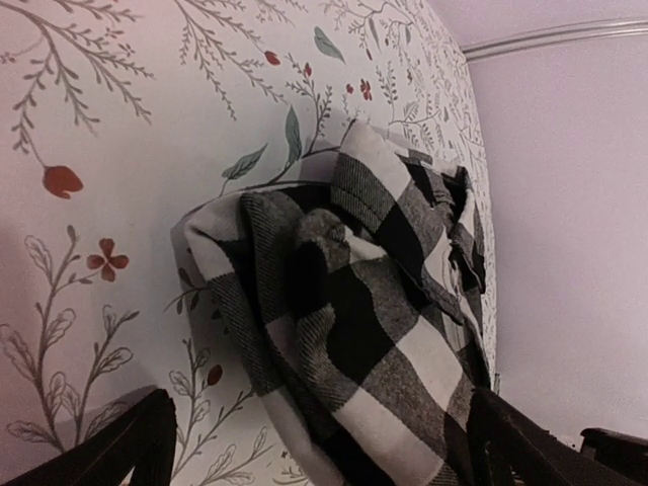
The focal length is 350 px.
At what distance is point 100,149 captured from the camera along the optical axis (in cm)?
8.6

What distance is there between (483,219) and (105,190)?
565mm

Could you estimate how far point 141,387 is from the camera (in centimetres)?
9.1

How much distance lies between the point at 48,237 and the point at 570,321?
0.797 metres

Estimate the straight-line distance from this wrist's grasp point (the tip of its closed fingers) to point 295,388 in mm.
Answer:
13

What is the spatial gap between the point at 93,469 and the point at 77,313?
44 millimetres

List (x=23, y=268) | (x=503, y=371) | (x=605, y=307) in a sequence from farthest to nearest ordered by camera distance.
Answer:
1. (x=503, y=371)
2. (x=605, y=307)
3. (x=23, y=268)

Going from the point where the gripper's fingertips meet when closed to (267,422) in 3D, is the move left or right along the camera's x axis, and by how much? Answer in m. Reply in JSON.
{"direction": "left", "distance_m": 0.023}

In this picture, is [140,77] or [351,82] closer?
[140,77]

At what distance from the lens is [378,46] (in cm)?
24.6

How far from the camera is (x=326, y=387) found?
0.287ft

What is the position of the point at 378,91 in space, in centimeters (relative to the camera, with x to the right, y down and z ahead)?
(4.2, -10.8, 23.6)

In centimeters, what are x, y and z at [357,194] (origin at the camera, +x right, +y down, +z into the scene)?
(1.5, -1.8, 13.9)

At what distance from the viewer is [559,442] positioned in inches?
2.24

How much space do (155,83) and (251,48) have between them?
55 mm

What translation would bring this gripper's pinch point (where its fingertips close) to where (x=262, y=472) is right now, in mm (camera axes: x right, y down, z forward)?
(-26, 50, 32)

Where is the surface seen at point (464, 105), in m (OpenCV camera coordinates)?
(0.235, -0.217, 0.504)

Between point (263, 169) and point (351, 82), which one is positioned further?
point (351, 82)

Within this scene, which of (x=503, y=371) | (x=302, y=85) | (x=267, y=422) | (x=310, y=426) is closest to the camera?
(x=310, y=426)

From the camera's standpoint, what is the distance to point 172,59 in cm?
10.5

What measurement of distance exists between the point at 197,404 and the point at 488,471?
3.80 inches

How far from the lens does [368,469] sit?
8.2 cm

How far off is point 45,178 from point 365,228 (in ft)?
0.372

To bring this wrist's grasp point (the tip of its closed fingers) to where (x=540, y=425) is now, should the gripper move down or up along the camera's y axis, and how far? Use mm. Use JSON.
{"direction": "down", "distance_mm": 384}

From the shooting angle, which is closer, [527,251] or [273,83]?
[273,83]

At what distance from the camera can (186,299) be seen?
0.354 feet

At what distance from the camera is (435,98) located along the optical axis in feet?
1.196
